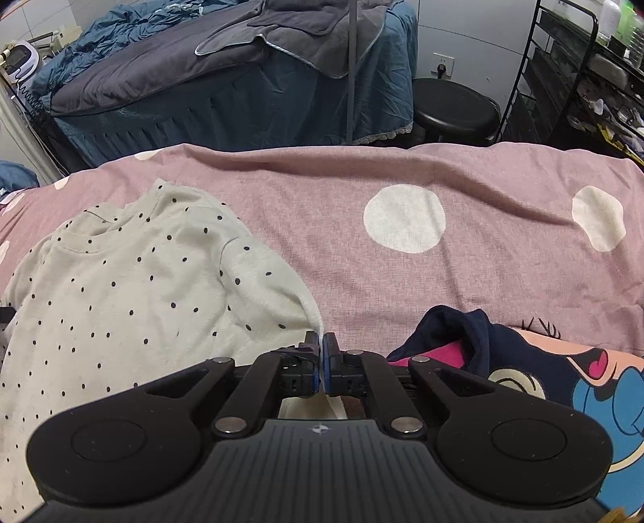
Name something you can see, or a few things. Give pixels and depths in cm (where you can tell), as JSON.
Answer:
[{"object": "sheet", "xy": [443, 274], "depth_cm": 18.9}, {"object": "black stool", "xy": [455, 111], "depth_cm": 70.0}, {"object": "black wire rack", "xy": [580, 71]}, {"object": "dark blue bed", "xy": [226, 89], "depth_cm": 54.8}, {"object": "navy cartoon-print garment", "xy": [523, 370], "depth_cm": 10.6}]

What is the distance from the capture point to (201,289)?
194mm

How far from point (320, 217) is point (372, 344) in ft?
0.338

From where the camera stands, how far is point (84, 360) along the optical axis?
0.163 metres

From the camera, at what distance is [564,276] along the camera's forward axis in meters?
0.166

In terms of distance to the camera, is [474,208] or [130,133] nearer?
[474,208]

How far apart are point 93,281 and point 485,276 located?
0.994 feet

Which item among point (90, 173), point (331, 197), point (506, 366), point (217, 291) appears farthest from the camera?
point (90, 173)

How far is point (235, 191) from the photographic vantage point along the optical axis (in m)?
0.248

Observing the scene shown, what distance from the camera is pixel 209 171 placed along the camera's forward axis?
0.268 meters

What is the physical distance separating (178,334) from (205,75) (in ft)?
1.947

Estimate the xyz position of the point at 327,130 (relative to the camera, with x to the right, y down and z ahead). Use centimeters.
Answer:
(1.1, -30.8, 64.7)

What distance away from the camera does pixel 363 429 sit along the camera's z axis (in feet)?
0.179

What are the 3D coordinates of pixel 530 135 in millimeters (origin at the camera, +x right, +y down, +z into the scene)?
(618, -379, 672)

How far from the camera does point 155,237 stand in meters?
0.217

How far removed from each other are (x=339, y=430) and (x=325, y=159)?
0.222 metres

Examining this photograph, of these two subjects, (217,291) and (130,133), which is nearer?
(217,291)

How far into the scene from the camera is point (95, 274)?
0.660ft
